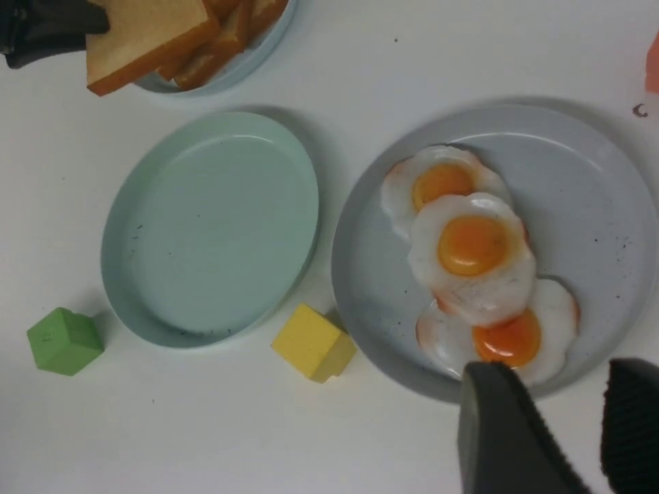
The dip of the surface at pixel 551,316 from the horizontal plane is 5 deg.
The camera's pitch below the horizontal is 59 deg.
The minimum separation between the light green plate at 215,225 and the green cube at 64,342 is 3 cm.
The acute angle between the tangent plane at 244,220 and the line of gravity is 90 deg.
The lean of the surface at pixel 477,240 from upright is 81 deg.
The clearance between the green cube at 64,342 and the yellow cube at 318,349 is 16 cm.
